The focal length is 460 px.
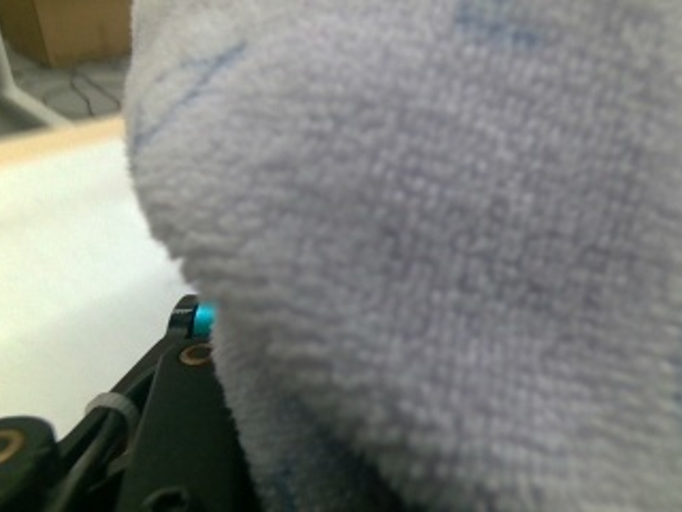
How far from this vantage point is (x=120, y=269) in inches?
10.12

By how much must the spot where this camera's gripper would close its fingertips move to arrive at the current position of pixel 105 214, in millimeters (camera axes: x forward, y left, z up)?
(178, 159, 33)

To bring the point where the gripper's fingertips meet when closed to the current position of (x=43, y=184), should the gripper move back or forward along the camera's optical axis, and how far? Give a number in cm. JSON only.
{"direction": "forward", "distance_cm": 19.1}

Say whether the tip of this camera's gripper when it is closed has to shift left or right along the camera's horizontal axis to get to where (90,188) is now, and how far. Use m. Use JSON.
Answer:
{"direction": "left", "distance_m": 0.178}

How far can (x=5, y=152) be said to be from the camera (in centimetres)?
33.9

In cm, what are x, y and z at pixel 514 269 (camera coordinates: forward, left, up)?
(4.9, -1.9, -0.1)

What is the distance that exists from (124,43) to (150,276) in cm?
229.4

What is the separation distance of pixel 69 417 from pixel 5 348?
5.0 cm

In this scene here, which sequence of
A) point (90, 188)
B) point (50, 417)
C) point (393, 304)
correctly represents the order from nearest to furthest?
point (393, 304), point (50, 417), point (90, 188)

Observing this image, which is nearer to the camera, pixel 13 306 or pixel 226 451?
pixel 226 451

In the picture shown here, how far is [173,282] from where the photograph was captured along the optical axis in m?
0.26

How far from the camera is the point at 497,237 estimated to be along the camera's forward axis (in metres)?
0.05

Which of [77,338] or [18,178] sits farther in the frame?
[18,178]

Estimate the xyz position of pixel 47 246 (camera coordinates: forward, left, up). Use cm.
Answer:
(26.3, 16.4, 0.5)

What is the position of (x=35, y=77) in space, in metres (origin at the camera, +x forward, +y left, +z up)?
(1.852, 1.206, 0.703)

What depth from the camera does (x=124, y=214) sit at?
29.4cm

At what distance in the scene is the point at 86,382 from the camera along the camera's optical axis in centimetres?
20.3

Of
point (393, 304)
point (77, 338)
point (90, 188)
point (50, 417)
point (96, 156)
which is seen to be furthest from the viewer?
point (96, 156)

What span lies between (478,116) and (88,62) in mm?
2435

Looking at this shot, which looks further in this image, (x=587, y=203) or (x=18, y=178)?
(x=18, y=178)

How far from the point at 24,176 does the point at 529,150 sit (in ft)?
1.14

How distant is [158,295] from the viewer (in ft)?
0.81

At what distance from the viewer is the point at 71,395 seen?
197 millimetres

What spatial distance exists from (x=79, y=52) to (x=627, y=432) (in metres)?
2.43

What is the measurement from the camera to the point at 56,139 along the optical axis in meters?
0.36

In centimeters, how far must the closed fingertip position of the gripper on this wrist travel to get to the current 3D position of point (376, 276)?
6.5
